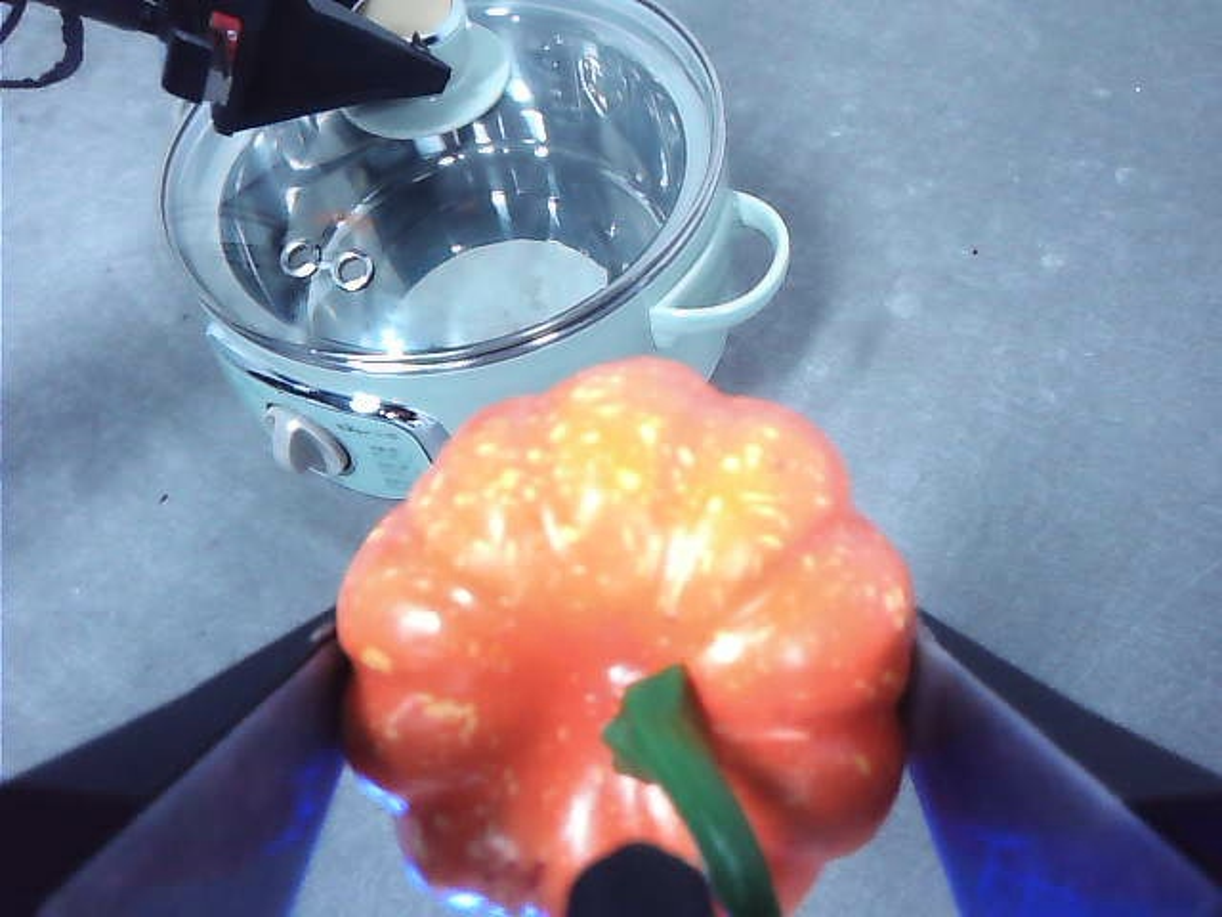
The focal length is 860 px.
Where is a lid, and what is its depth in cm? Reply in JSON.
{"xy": [340, 243], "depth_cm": 46.8}
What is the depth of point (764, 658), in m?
0.095
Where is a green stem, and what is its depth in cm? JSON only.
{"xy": [655, 736], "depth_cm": 8.8}
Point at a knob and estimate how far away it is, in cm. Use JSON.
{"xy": [302, 444], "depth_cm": 35.5}
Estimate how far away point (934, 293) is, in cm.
48.3
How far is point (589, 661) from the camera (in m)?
0.098
